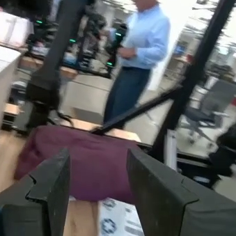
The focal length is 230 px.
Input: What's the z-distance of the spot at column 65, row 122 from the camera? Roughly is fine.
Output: It's about 0.68 metres away.
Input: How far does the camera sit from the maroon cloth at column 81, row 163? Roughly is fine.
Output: Approximately 0.46 metres.
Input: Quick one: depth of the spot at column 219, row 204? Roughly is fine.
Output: Roughly 0.06 metres.
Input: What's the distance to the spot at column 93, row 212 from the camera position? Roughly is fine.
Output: Depth: 0.43 metres.
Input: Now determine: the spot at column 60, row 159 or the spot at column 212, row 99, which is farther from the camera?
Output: The spot at column 212, row 99 is farther.
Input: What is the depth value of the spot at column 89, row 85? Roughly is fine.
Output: It's 3.80 metres away.
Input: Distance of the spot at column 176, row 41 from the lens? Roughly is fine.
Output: Somewhere near 4.63 metres.
